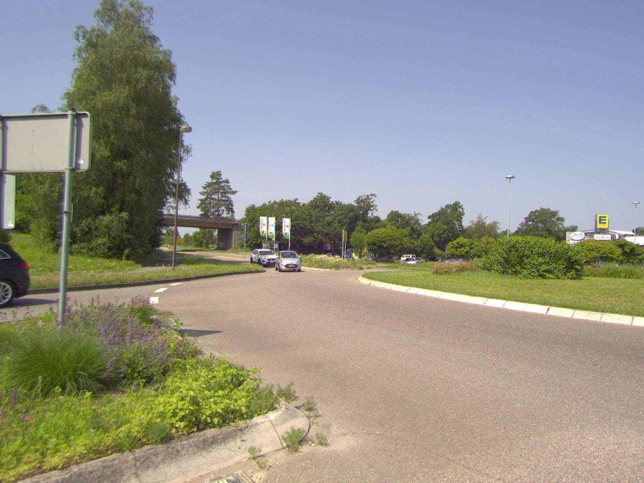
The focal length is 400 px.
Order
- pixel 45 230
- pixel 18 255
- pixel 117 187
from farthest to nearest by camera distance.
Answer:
1. pixel 117 187
2. pixel 45 230
3. pixel 18 255

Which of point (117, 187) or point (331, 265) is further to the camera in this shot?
point (331, 265)

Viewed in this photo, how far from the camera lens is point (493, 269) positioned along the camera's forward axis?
17.3 metres

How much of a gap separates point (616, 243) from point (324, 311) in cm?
6274

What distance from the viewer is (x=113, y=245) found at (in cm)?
2864

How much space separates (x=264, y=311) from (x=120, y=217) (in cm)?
2383

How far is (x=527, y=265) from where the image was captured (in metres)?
16.4

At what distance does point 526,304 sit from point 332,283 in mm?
6833

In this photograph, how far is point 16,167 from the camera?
5.55m

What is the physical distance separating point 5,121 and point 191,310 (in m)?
4.43

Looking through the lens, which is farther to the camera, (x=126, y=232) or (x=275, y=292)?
(x=126, y=232)

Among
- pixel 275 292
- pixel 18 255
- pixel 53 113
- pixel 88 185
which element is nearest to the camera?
pixel 53 113

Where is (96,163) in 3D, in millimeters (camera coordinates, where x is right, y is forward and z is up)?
(-16007, 28631, 5335)

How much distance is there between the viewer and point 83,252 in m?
27.0

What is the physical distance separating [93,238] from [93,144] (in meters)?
6.10

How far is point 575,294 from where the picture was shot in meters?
10.4

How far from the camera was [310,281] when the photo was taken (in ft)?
49.8

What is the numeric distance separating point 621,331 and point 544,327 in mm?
1233

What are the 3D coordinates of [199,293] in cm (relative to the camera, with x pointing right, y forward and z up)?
(-342, 1123, -140)

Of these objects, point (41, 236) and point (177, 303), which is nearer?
point (177, 303)

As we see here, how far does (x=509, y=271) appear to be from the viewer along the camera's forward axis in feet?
54.3

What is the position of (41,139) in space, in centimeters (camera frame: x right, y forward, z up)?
(-383, 553, 134)

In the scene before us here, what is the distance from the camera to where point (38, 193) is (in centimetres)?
2629
